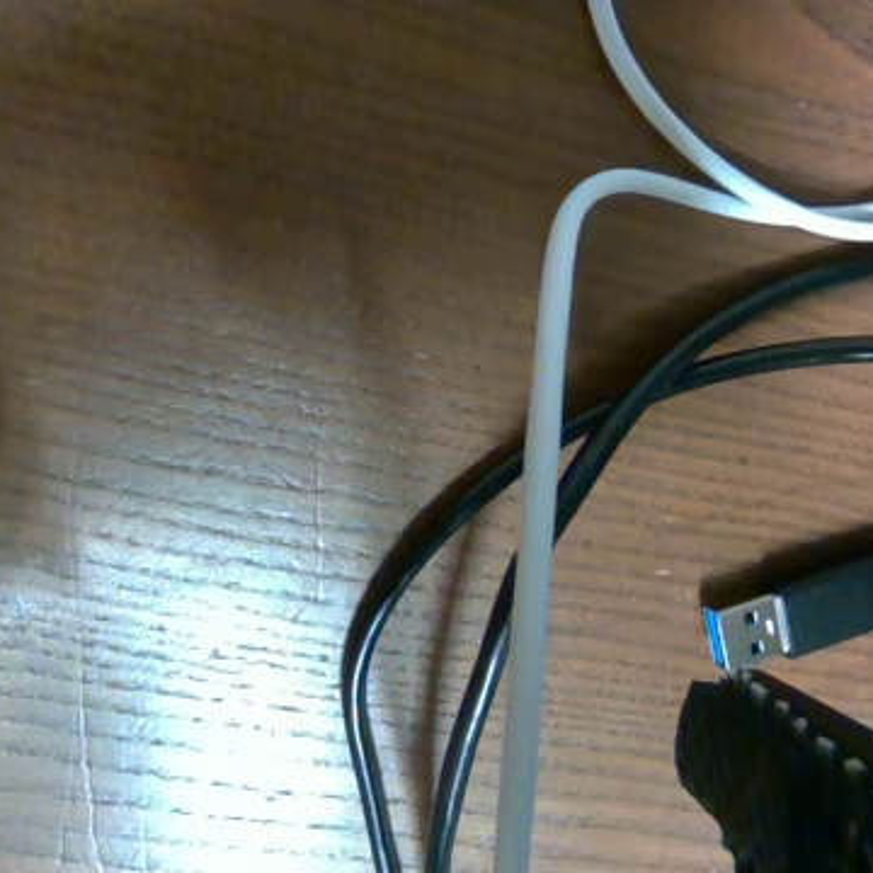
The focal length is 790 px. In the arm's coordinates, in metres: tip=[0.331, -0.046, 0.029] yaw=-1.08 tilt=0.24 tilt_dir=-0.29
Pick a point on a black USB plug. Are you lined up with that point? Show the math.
Black USB plug: at (862, 595)
Spot straight below the gripper: (285, 571)
Error right in the picture ≈ 0.104 m
Error up in the picture ≈ -0.008 m
Picture right, in the arm's axes = (cos(yaw), sin(yaw)) = (cos(-1.08), sin(-1.08)) = (0.471, -0.882)
Picture up, in the arm's axes = (-sin(yaw), cos(yaw)) = (0.882, 0.471)
Move = error right * picture right + error up * picture up = 0.104 * (0.471, -0.882) + (-0.008) * (0.882, 0.471) = (0.042, -0.095) m
New position = tip + move = (0.331, -0.046) + (0.042, -0.095) = (0.373, -0.141) m
Distance to move = sqrt(0.042^2 + (-0.095)^2) = 0.104 m
Lined up (within 0.02 m)? 0.104 >= 0.02, so no
